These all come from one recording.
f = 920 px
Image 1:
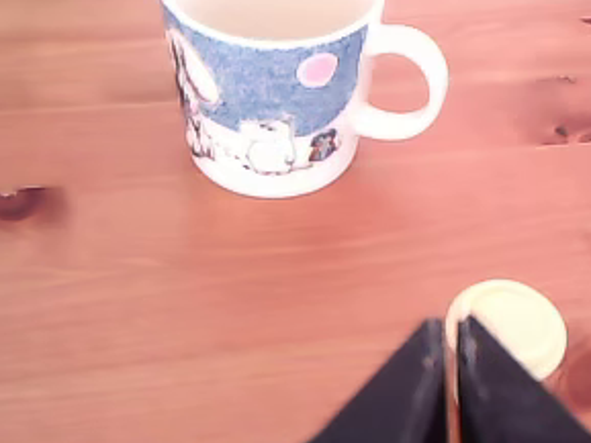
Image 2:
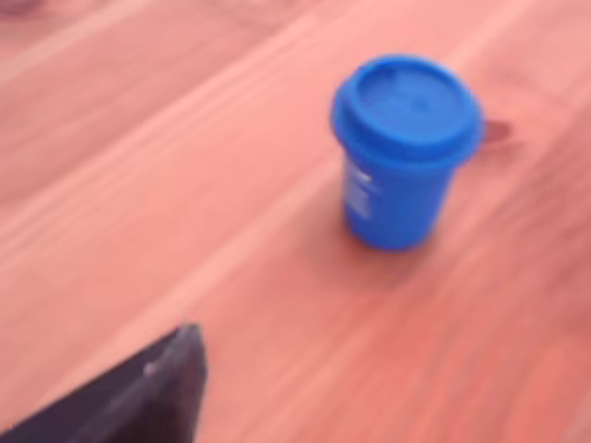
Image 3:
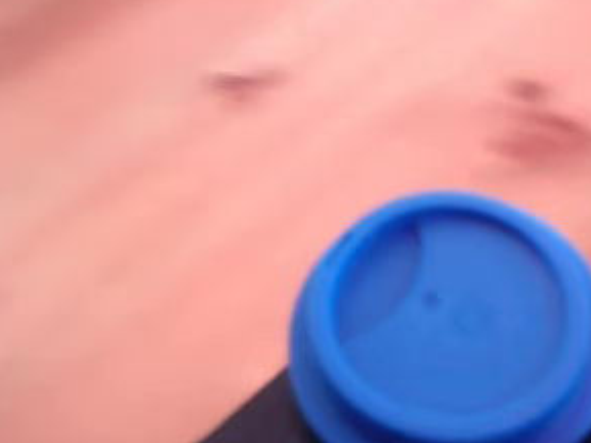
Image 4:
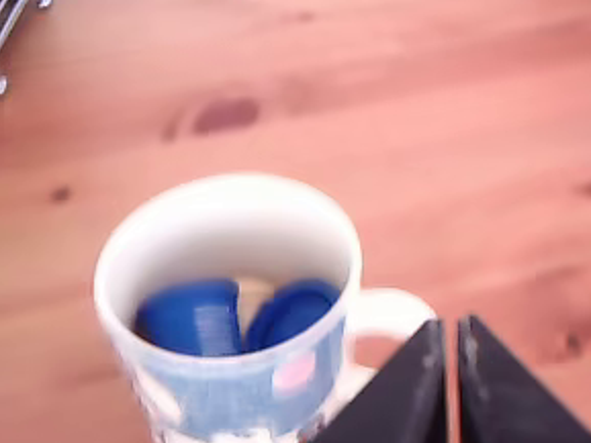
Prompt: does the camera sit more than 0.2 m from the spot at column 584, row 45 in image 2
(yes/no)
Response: yes

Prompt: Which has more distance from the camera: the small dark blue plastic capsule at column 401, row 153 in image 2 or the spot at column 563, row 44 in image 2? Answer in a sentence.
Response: The spot at column 563, row 44 in image 2 lies farther out.

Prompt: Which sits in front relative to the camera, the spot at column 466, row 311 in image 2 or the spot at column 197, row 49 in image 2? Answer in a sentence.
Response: I'd say the spot at column 466, row 311 in image 2.

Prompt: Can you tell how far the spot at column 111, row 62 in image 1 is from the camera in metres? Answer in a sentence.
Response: It's roughly 0.431 m from the lens.

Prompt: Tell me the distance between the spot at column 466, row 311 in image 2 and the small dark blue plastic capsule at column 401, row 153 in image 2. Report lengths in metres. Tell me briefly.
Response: 0.047 m

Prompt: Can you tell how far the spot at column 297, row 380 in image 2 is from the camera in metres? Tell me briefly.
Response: Depth: 0.213 m.

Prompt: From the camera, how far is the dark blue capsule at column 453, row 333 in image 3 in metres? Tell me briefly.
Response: Around 0.097 m.

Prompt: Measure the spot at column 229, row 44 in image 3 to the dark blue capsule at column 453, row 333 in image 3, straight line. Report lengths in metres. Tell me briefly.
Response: roughly 0.345 m

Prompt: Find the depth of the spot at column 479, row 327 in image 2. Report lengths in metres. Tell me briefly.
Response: Depth: 0.224 m.

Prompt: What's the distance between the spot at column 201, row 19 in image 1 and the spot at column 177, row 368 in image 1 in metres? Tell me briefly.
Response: ~0.133 m

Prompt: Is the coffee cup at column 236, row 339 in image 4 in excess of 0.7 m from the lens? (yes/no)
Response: no

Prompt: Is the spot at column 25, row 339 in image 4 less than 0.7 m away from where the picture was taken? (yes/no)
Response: yes

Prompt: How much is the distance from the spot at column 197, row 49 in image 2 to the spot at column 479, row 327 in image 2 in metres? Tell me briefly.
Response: 0.125 m

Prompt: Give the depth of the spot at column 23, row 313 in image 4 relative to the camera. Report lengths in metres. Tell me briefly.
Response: Approximately 0.400 m.

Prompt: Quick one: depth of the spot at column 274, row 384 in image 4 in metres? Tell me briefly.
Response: 0.284 m from the camera.

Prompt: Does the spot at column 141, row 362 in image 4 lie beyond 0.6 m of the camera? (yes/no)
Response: no

